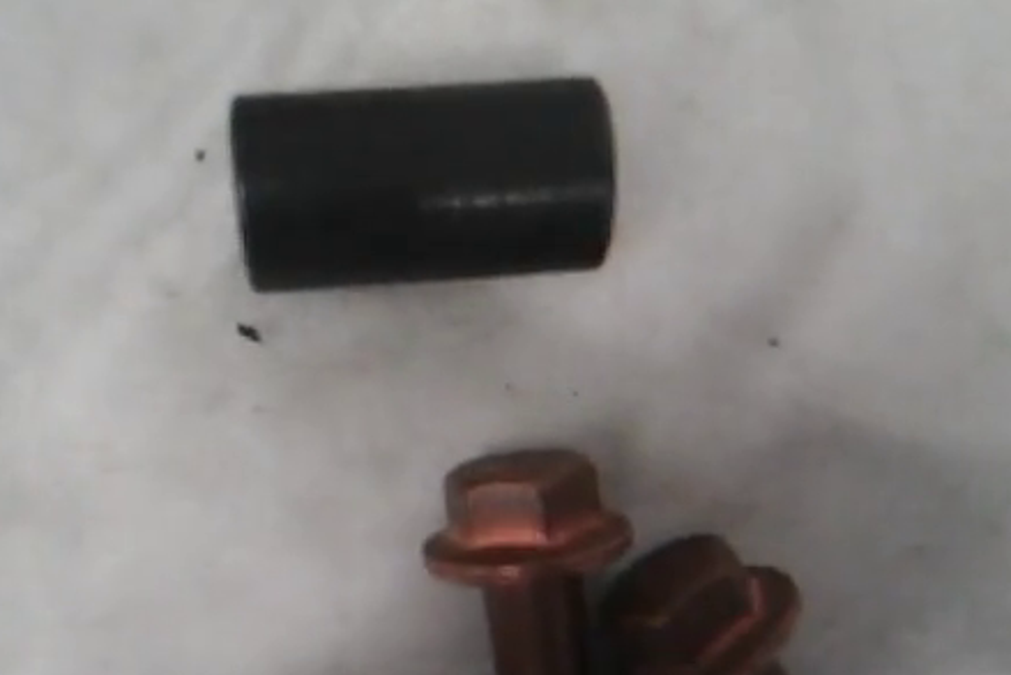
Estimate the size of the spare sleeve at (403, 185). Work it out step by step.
Real span ~ 3.4 cm
Edges: (238, 195), (613, 173)
Apparent span = sqrt((613 - 238)**2 + (195 - 173)**2) = 376 px
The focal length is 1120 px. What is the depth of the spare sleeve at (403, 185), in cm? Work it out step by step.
Distance = focal length * real span / apparent span = 1120 * 3.4 / 376 = 10.1 cm
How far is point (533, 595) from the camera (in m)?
0.11
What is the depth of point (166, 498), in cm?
11.7
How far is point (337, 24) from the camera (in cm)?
11.3
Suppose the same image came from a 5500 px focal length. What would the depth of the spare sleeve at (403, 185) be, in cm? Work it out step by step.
Distance = focal length * real span / apparent span = 5500 * 3.4 / 376 = 49.7 cm
